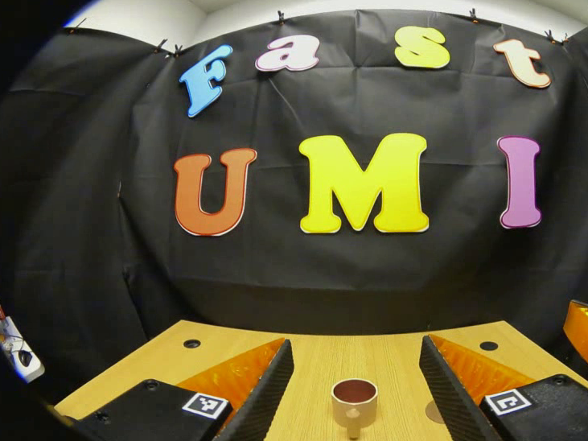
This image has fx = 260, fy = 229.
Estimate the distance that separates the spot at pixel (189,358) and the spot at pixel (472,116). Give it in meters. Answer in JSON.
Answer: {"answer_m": 1.040}
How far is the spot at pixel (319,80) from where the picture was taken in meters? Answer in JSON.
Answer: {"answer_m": 0.656}
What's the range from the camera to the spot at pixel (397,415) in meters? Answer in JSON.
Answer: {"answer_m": 0.286}
